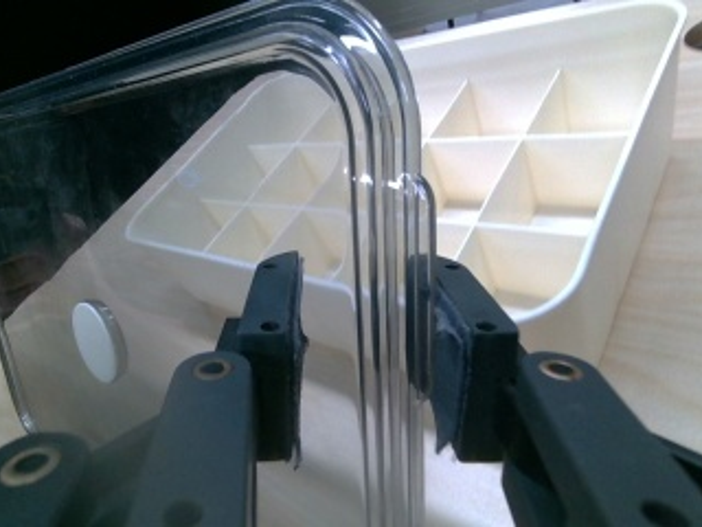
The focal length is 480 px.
1. Report the depth value at the point at x=369, y=75.
~8.1 cm.
2. need distance the point at x=477, y=251 to the point at x=466, y=152
~7.6 cm.
3. Does the point at x=466, y=152 appear deeper in the image than the point at x=477, y=251? Write 1 for yes and 0 for no.
1
4. Distance of the point at x=426, y=319 from the lens?
~9.0 cm.
5. How far is the point at x=672, y=264 from where the picture was taken?
~22.7 cm.
6. Compare the depth of the point at x=270, y=293 and the point at x=123, y=260. Which is farther?
The point at x=123, y=260.
